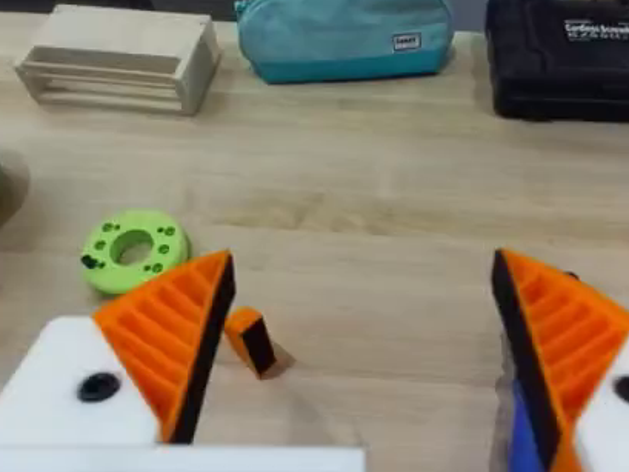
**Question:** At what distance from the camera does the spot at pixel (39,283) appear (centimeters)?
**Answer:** About 51.3 centimeters from the camera.

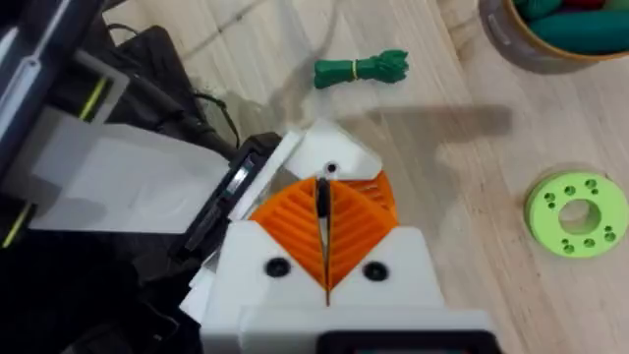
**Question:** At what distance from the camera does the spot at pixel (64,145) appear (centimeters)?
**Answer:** About 15.2 centimeters from the camera.

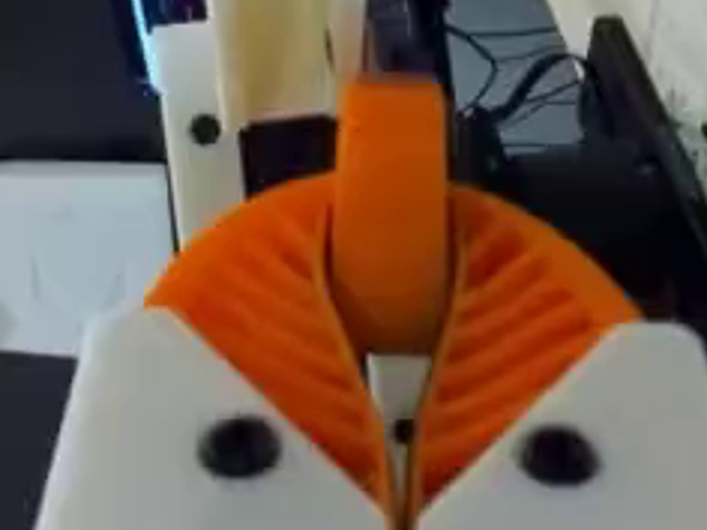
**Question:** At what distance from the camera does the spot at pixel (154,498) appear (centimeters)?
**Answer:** About 13.2 centimeters from the camera.

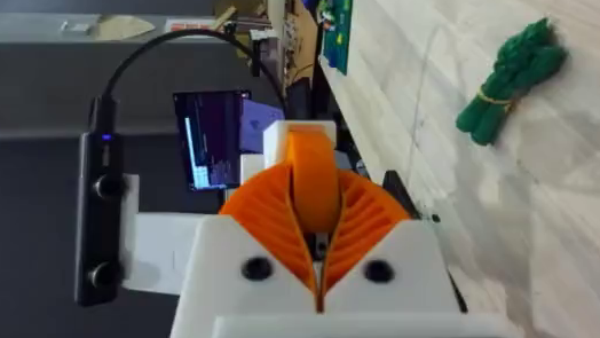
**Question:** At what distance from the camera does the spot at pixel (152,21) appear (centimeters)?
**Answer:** About 378.2 centimeters from the camera.

